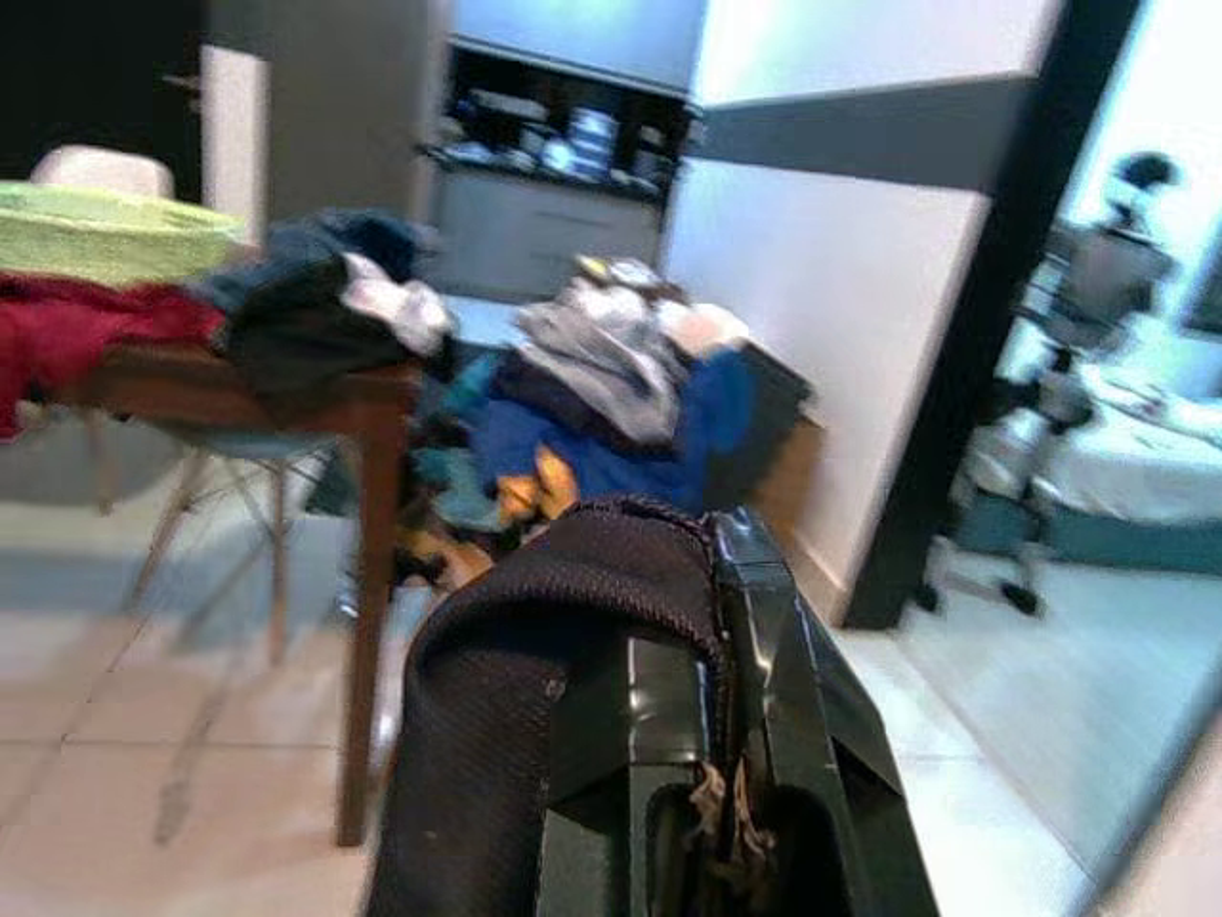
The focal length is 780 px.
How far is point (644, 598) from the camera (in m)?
0.08
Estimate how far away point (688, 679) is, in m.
0.07
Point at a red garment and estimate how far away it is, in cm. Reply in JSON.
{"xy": [62, 323], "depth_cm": 69.4}
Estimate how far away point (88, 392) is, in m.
0.73
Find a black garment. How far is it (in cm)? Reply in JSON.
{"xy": [520, 381], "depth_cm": 89.0}
